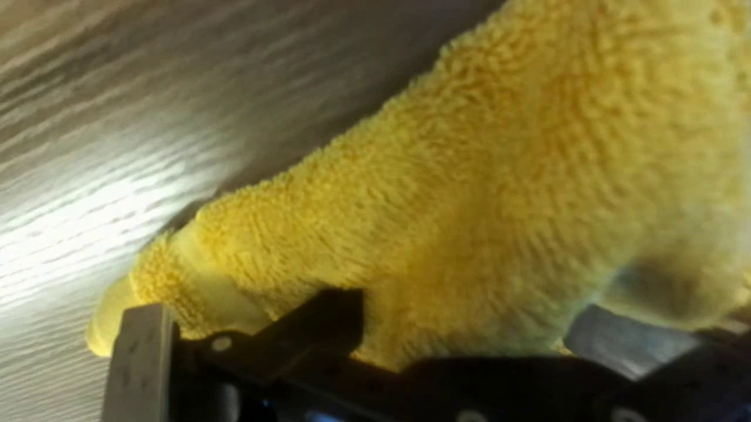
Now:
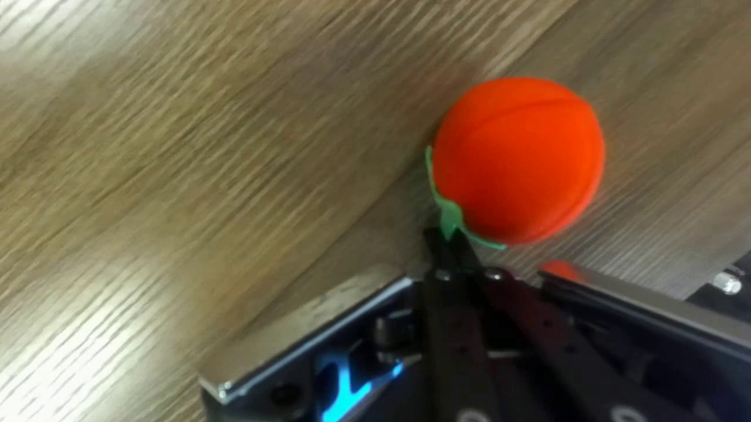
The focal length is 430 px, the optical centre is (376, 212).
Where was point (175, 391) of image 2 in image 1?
out of view
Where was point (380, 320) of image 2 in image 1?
moved
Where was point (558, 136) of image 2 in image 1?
out of view
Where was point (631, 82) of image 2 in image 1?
out of view
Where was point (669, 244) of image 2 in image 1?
out of view
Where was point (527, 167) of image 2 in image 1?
out of view
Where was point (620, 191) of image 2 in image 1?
out of view
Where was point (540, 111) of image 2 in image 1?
out of view
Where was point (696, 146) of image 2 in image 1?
out of view
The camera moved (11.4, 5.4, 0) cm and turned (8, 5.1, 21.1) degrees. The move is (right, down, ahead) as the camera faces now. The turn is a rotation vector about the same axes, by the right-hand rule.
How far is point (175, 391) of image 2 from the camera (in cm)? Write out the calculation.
In image 1: out of view, so can't triangulate
Estimated depth ≈ 18.3 cm
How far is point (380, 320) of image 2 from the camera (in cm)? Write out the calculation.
In image 1: it moved, so can't triangulate
Estimated depth ≈ 11.5 cm
